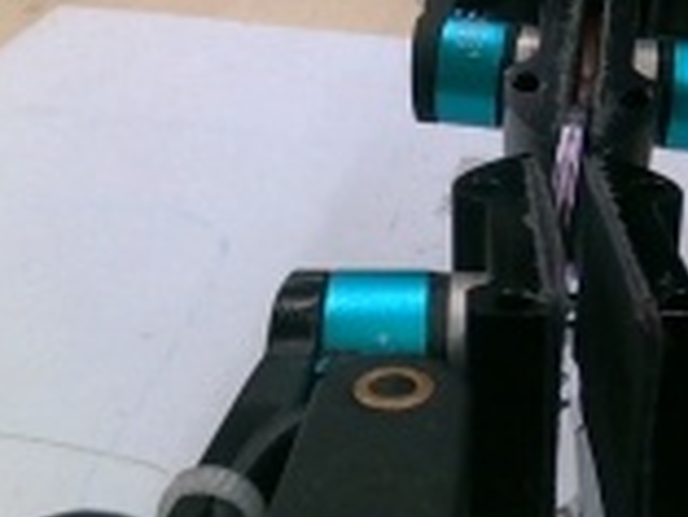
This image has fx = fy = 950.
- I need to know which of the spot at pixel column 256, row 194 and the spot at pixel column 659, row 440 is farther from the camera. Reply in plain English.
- The spot at pixel column 256, row 194 is more distant.
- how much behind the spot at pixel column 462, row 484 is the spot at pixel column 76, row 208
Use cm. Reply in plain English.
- 38.4 centimetres behind.
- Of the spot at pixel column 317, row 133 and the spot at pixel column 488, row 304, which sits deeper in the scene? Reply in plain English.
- I think the spot at pixel column 317, row 133.
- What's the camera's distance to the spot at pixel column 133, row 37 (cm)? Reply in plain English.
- It's 58.2 centimetres away.
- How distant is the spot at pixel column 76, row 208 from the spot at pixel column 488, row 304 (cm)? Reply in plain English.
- Around 38.8 centimetres.
